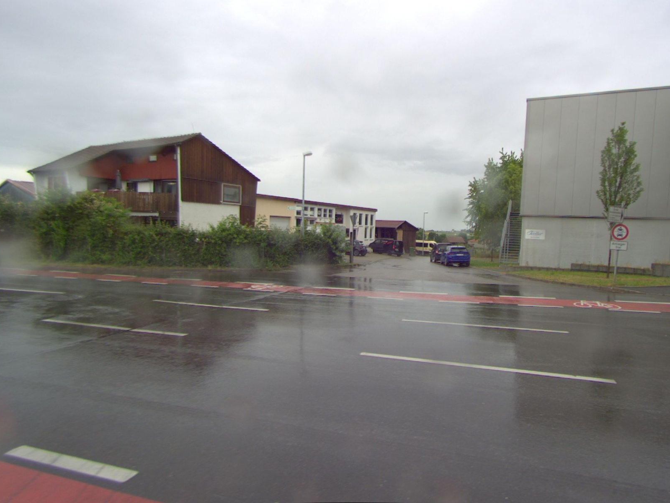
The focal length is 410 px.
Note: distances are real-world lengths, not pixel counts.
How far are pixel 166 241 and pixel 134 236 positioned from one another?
1428 mm

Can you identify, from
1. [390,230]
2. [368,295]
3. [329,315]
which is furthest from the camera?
[390,230]

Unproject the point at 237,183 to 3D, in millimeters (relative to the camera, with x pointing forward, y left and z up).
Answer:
(33208, 7712, 5196)

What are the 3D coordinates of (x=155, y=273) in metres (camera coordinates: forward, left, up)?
(19.74, 8.38, -0.99)

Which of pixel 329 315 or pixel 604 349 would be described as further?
pixel 329 315

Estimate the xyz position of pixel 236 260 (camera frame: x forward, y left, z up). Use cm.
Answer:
(2088, 492, -45)

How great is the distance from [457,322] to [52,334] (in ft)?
66.7

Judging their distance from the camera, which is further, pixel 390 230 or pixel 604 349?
pixel 390 230

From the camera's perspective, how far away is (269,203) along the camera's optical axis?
36902 millimetres

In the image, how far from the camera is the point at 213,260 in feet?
67.1

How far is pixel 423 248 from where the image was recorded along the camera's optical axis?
195ft

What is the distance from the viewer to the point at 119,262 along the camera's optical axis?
64.3 feet

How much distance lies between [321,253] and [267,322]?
17.0 feet

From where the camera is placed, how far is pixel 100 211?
20631 mm

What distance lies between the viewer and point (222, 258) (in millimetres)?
20603

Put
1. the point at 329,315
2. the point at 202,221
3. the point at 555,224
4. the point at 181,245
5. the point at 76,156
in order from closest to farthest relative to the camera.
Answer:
the point at 181,245, the point at 329,315, the point at 555,224, the point at 202,221, the point at 76,156

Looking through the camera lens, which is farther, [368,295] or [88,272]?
[88,272]

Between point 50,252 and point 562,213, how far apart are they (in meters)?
29.6

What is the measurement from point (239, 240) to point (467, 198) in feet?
205

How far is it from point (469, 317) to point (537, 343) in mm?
21853

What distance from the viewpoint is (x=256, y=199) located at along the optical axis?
117ft

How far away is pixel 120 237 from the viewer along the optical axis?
20.2m

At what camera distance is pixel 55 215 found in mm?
21505
